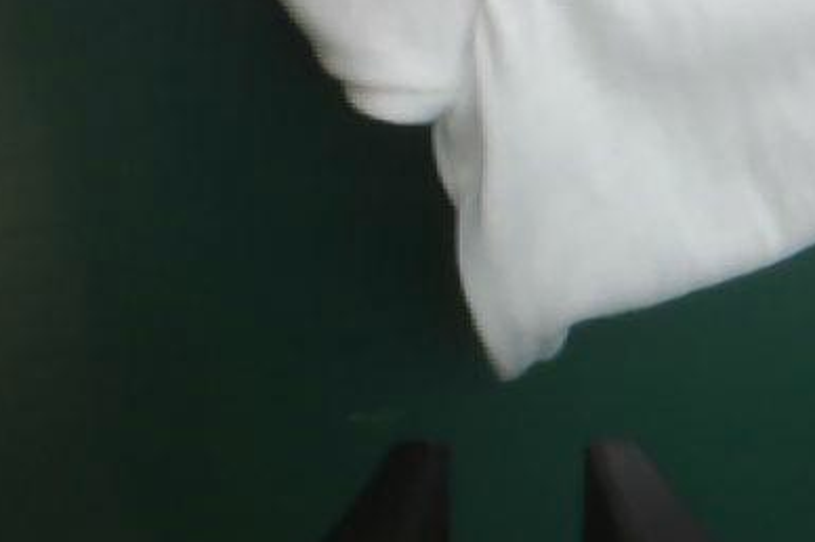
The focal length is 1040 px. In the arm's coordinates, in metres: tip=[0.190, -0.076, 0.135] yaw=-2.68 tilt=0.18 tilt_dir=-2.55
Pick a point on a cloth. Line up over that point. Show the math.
Cloth: at (698, 26)
Spot straight below the gripper: (458, 312)
Offset right in the picture ≈ 0.033 m
Offset up in the picture ≈ 0.049 m
Picture right, in the arm's axes = (cos(yaw), sin(yaw)) = (cos(-2.68), sin(-2.68)) = (-0.895, -0.445)
Picture up, in the arm's axes = (-sin(yaw), cos(yaw)) = (0.445, -0.895)
Move = offset right * picture right + offset up * picture up = 0.033 * (-0.895, -0.445) + 0.049 * (0.445, -0.895) = (-0.008, -0.059) m
Target = tip + move = (0.190, -0.076) + (-0.008, -0.059) = (0.182, -0.135) m
Length of the move = sqrt((-0.008)^2 + (-0.059)^2) = 0.060 m
Lined up to begin with (within 0.02 m)? 0.060 >= 0.02, so no
